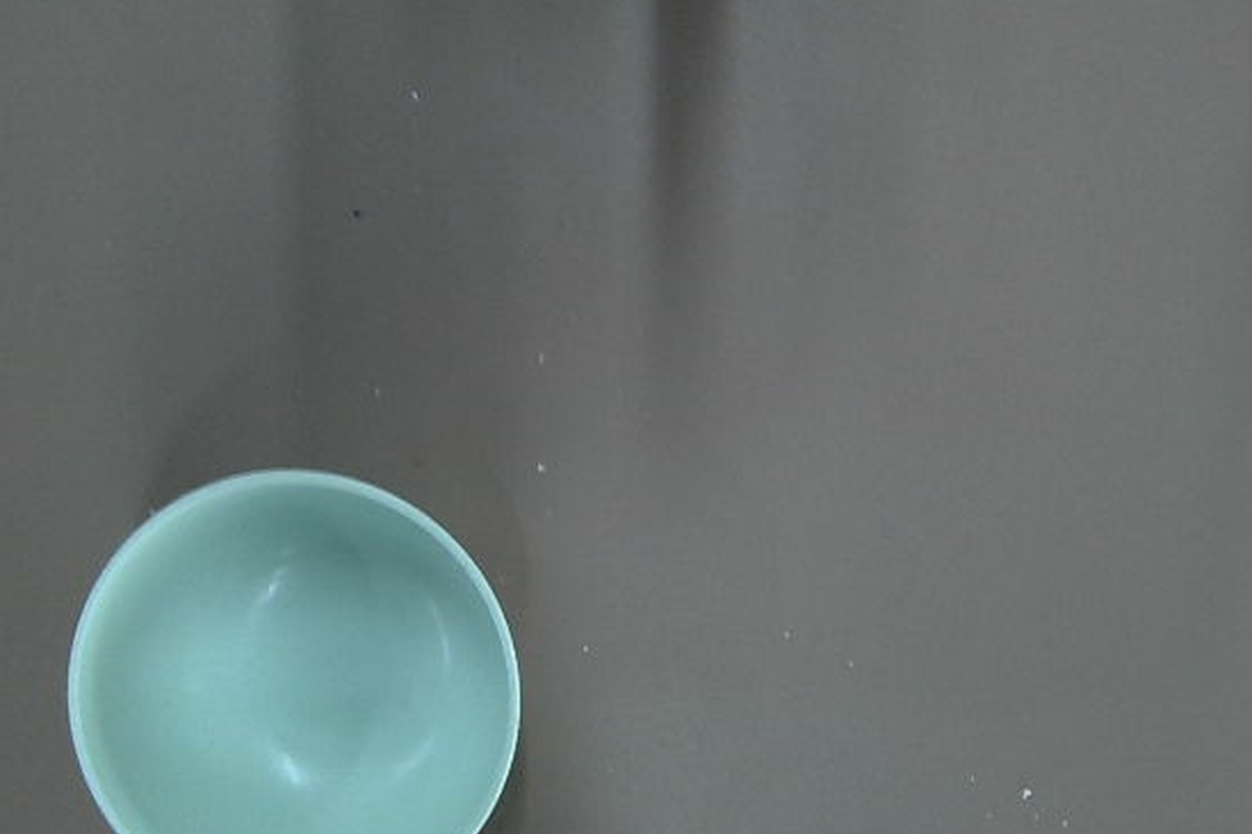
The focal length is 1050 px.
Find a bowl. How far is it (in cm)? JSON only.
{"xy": [293, 675], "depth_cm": 36.2}
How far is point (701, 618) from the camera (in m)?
0.37
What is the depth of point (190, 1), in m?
0.35
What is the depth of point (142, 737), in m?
0.33
